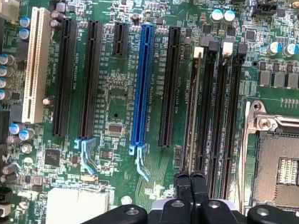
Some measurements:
### Estimate the distance from the camera to the empty processor socket @ (292, 160). Use inches. Tell me briefly.
Around 8.2 inches.

### Tell me how far it is between the green motherboard @ (118, 78) and the empty processor socket @ (292, 160). Use inches. Tell me briefly.
Close to 5.9 inches.

### i need the depth for the green motherboard @ (118, 78)
Use inches. Tell me briefly.
About 8.7 inches from the camera.

### What's the depth to the spot at (244, 157)? Use inches. Tell me briefly.
Roughly 8.2 inches.

### What's the range from the camera to the spot at (95, 10)? Use inches. Tell me briefly.
It's 8.7 inches away.

### Looking at this photo, what's the depth of the spot at (253, 193)? Use inches. Tell me briefly.
It's 8.3 inches away.

### Checking: how far is the spot at (181, 99) from my camera right now? Use inches. Tell me briefly.
It's roughly 8.5 inches from the lens.

